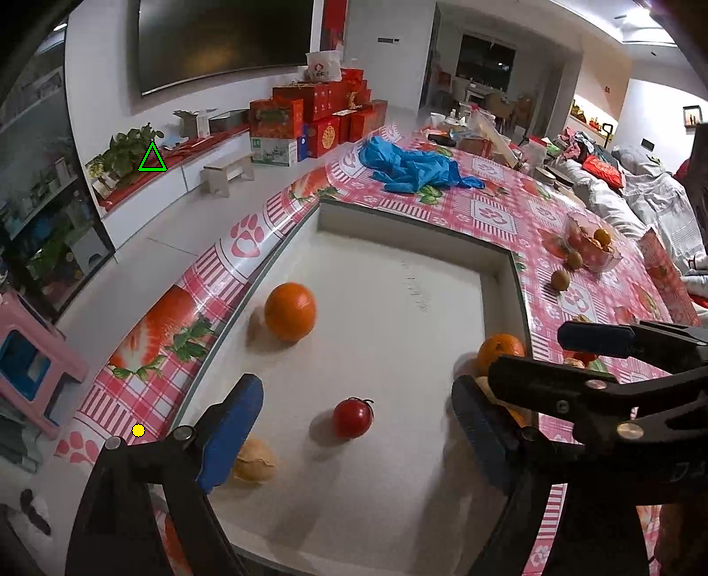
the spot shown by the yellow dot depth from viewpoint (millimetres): 130
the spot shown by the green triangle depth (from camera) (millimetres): 1037
